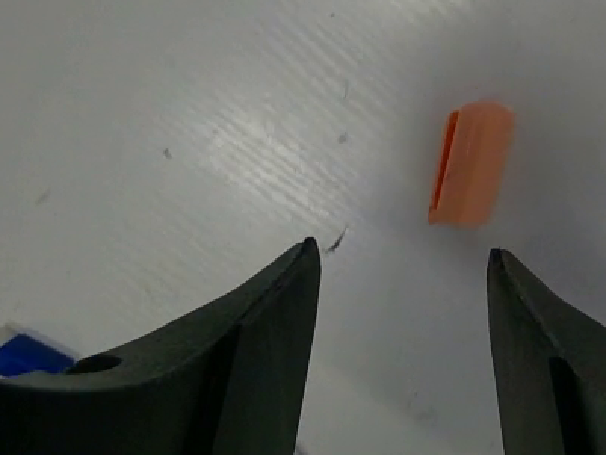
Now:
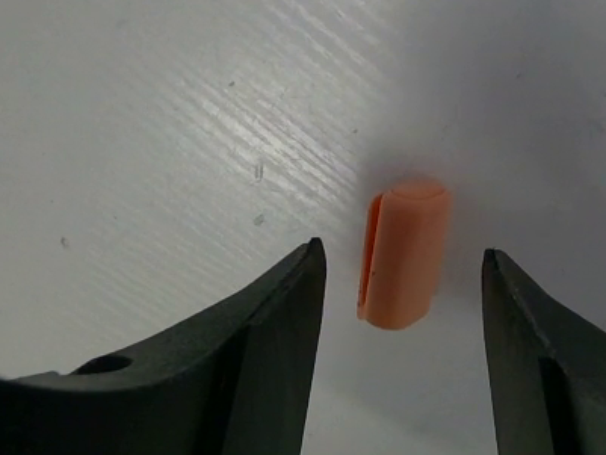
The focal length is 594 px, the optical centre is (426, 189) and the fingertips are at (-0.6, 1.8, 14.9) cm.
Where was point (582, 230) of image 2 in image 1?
out of view
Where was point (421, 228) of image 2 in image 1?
[490, 140]
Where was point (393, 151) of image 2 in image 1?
[467, 77]
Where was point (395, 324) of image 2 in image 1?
[464, 223]
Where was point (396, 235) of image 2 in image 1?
[470, 143]
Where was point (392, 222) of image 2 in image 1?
[466, 132]
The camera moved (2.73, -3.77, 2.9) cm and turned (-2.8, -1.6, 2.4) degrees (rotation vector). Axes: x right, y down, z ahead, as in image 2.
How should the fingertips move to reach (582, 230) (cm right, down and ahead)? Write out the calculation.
Match in image 1: out of view, so can't triangulate
Estimated depth ≈ 17.9 cm
Right of the camera = (x − centre x) × depth ÷ focal length = (582 − 426) × 17.9 ÷ 594 = 4.7 cm
Down from the camera = (y − centre y) × depth ÷ focal length = (230 − 189) × 17.9 ÷ 594 = 1.2 cm
From the fingertips = (right, down, depth) − fingertips = (4.7, 1.2, 17.9) − (-0.6, 1.8, 14.9) = (5.3, -0.6, 3.0) cm
Would closing now pinch that exact spot? no
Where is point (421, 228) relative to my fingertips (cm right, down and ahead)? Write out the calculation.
Match in image 1: (490, 140)
Lens distortion: small
Without the rotation = (490, 140) rotated by (2.8, 1.6, -2.4) degrees = (504, 107)
Shift in y = 107 − 228 = -121 px
Pixels from centre = 107 − 189 = -82 px
Depth = (focal length × move down − pixels from centre × move ahead) ÷ shift = (594 × (-3.77) − (-82) × 2.9) ÷ (-121) = (-2239.38 − (-237.8)) ÷ (-121) = -2001.58 ÷ (-121) = 16.5 cm
Right of the camera = (x − centre x) × depth ÷ focal length = (421 − 426) × 16.5 ÷ 594 = -0.1 cm
Down from the camera = (y − centre y) × depth ÷ focal length = (228 − 189) × 16.5 ÷ 594 = 1.1 cm
From the fingertips = (right, down, depth) − fingertips = (-0.1, 1.1, 16.5) − (-0.6, 1.8, 14.9) = (0.5, -0.7, 1.6) cm
Would closing now pinch that exact spot? no
